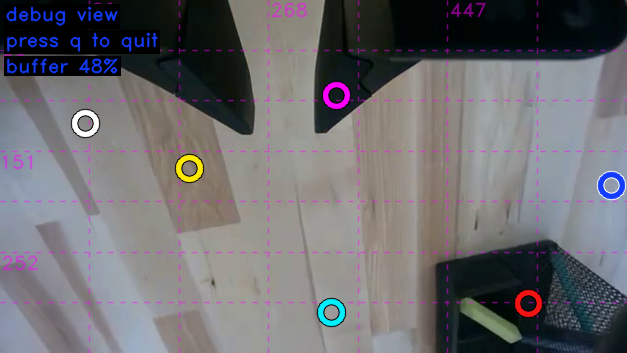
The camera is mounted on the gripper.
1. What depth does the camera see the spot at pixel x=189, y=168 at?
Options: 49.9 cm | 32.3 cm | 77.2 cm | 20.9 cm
20.9 cm
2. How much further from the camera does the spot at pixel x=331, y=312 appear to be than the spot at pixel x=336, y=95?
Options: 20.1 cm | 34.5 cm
20.1 cm
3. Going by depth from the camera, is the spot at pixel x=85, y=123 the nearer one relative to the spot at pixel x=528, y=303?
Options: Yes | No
Yes
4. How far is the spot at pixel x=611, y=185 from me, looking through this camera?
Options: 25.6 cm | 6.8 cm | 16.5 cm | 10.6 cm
25.6 cm
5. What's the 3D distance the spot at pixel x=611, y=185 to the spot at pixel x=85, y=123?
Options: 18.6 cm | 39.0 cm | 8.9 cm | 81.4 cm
39.0 cm
